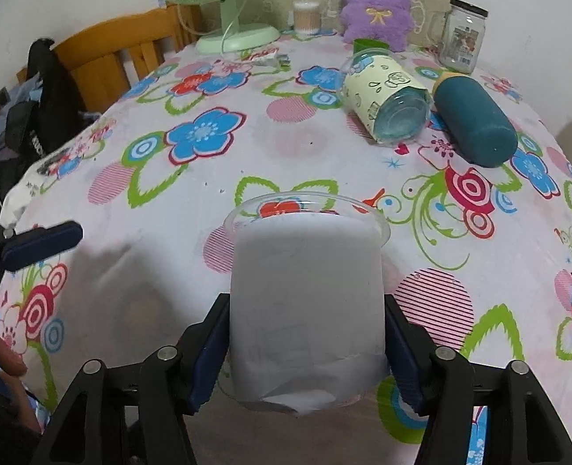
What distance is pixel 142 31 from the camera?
0.48m

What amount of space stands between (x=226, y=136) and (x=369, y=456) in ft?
0.89

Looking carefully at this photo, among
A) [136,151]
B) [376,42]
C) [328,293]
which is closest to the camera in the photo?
[328,293]

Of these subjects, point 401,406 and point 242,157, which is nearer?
point 401,406

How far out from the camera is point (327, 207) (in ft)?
0.62

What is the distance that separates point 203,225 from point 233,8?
0.47m

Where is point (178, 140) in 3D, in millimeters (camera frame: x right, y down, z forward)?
(-110, -92, 249)

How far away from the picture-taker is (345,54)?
371 mm

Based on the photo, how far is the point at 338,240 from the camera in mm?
95

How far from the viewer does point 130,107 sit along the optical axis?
314 millimetres

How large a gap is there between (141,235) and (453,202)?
24.4 cm

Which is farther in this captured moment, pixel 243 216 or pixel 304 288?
pixel 243 216

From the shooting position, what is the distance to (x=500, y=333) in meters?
0.12

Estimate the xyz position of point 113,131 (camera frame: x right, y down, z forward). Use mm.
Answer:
(-224, -127, 280)

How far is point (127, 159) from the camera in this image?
241 millimetres

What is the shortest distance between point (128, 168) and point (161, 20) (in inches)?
20.52

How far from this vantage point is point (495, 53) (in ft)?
1.23

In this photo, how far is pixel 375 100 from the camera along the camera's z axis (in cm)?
18.9

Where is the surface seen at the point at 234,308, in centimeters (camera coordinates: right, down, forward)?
(-2.0, 2.9, 10.0)

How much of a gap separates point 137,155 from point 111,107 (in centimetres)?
18.7

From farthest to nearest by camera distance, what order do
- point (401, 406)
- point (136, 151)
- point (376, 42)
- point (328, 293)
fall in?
point (376, 42) > point (136, 151) > point (401, 406) > point (328, 293)

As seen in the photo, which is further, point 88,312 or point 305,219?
point 88,312

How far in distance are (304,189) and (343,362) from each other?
14.2 cm
